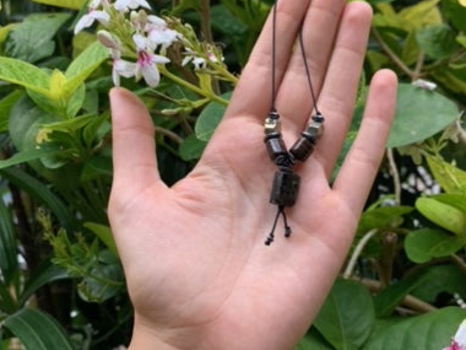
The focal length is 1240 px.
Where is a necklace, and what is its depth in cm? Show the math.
Pixel: (281, 151)
Endpoints: (269, 245), (274, 6)
Size in pixels = sqrt((274 - 269)**2 + (245 - 6)**2) = 239 px
Actual size ~ 11.9 cm
Distance = focal length * actual size / size in pixels = 1240 * 11.9 / 239 = 61.7 cm
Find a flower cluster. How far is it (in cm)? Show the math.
Pixel: (144, 37)
Endpoints: (88, 6), (233, 80)
Size in pixels = sqrt((233 - 88)**2 + (80 - 6)**2) = 163 px
Actual size ~ 7.8 cm
Distance = focal length * actual size / size in pixels = 1240 * 7.8 / 163 = 59.3 cm
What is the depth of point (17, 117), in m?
0.671
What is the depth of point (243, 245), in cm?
62.9
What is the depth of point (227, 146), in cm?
64.0
